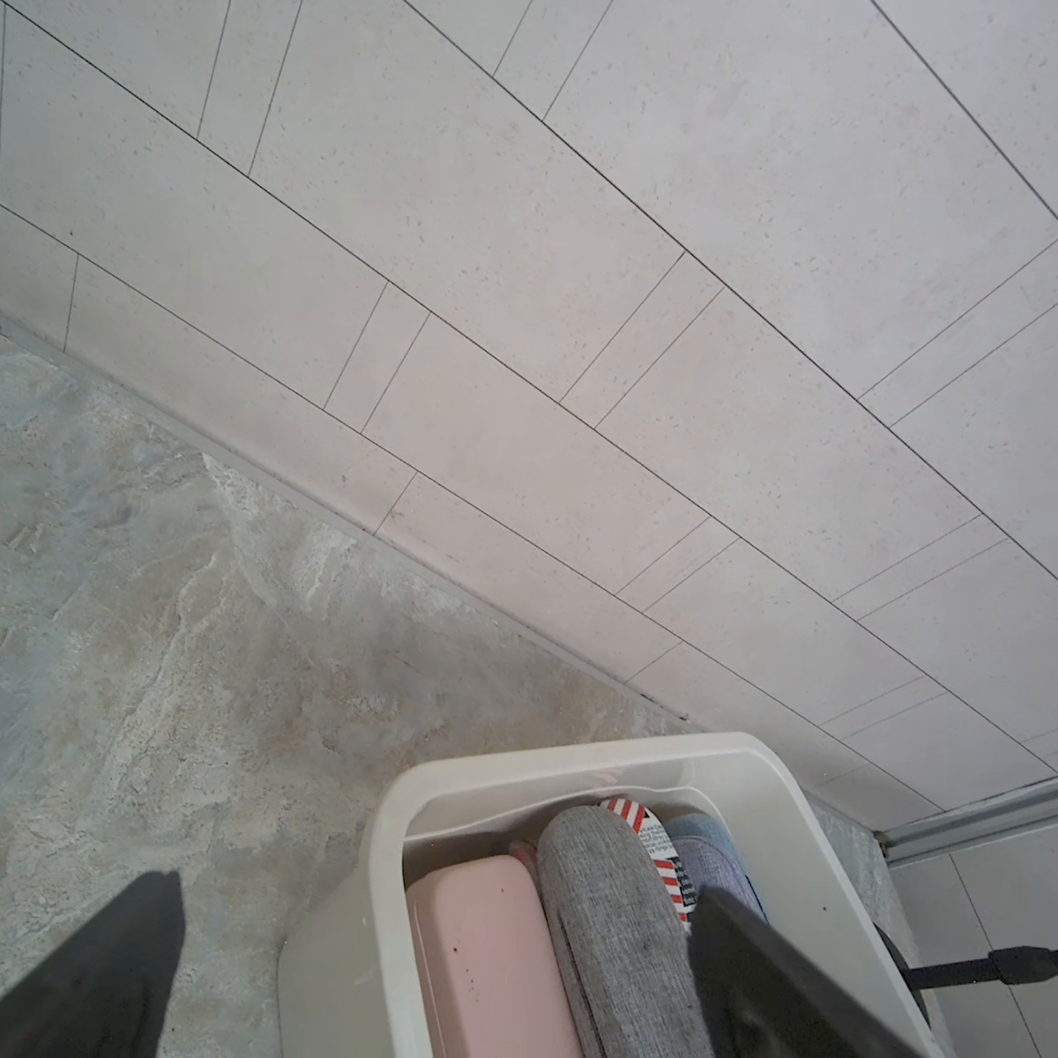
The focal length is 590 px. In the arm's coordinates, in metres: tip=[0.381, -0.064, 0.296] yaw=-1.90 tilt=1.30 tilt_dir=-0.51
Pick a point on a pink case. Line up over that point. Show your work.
Pink case: at (493, 989)
Where the gripper would land: below the image
Offset right in the image ≈ 0.119 m
Offset up in the image ≈ 0.022 m
Image right, in the arm's axes = (cos(yaw), sin(yaw)) = (cos(-1.90), sin(-1.90)) = (-0.323, -0.946)
Image up, in the arm's axes = (-sin(yaw), cos(yaw)) = (0.946, -0.323)
Move = offset right × image right + offset up × image up = 0.119 × (-0.323, -0.946) + 0.022 × (0.946, -0.323) = (-0.018, -0.120) m
Goal = tip + move = (0.381, -0.064) + (-0.018, -0.120) = (0.363, -0.184) m
Length of the move = √((-0.018)² + (-0.120)²) = 0.121 m
Lined up before moving (within 0.02 m)? 0.121 ≥ 0.02, so no
